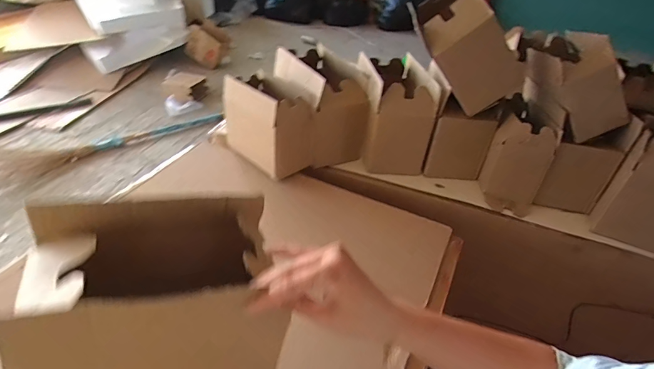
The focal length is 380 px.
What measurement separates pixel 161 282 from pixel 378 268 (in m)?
0.474

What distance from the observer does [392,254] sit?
779mm

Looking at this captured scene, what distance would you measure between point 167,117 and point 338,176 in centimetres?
204.0

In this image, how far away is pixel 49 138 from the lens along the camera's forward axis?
228.4 cm

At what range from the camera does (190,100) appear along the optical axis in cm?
269.4

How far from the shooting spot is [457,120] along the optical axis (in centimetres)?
82.0

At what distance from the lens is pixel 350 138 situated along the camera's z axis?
3.021 feet

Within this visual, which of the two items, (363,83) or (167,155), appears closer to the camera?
(363,83)

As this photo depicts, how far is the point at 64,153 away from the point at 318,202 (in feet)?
6.182

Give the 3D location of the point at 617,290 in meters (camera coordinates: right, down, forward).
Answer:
(0.644, 0.235, 0.830)

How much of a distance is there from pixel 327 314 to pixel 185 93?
2668mm

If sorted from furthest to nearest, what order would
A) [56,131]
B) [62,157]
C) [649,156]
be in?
[56,131]
[62,157]
[649,156]

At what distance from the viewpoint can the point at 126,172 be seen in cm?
215.4

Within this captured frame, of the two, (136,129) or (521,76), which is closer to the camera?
(521,76)

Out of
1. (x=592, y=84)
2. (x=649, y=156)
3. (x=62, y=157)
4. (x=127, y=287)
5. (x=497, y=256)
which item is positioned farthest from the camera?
(x=62, y=157)

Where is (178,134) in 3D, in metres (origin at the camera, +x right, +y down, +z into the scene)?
(-0.946, -0.318, 2.400)

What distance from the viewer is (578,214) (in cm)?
84.8

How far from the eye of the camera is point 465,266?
96.9 cm

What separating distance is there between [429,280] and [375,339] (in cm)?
43.9

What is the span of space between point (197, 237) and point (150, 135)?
220.1 cm

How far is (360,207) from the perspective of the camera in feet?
2.680

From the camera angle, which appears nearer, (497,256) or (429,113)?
(429,113)

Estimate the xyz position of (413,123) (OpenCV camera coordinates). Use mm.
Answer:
(193, -135, 837)
